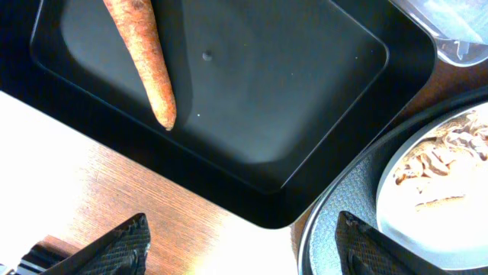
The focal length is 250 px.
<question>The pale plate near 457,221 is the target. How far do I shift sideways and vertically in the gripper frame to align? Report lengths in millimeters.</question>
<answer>Right 223 millimeters, down 119 millimeters</answer>
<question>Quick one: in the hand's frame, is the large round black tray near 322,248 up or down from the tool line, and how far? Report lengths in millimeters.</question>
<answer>Down 157 millimeters</answer>
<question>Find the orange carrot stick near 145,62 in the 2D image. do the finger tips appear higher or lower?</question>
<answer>Lower</answer>
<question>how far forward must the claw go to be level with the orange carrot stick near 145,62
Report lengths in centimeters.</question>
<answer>11.1 centimeters</answer>
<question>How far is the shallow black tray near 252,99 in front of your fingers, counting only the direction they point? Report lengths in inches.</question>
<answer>5.2 inches</answer>
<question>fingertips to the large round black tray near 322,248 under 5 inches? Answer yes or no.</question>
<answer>No</answer>
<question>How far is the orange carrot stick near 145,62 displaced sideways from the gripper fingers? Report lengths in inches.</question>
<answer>Left 2.8 inches</answer>
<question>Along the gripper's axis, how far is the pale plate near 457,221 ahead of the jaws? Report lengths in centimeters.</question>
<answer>12.1 centimeters</answer>
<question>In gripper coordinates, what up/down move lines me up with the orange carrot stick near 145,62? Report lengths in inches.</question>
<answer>Up 1.7 inches</answer>
